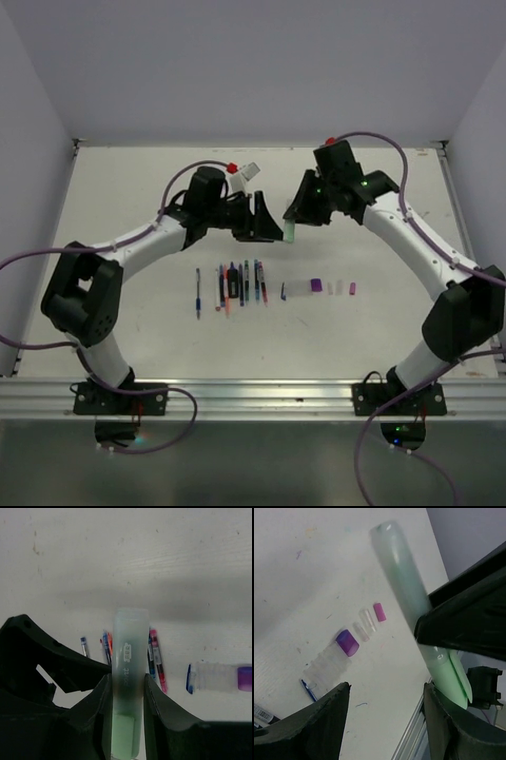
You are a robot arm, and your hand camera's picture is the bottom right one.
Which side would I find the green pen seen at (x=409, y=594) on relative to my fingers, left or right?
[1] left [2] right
[2] right
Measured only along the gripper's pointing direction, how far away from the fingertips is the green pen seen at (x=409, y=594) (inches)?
0.4 in
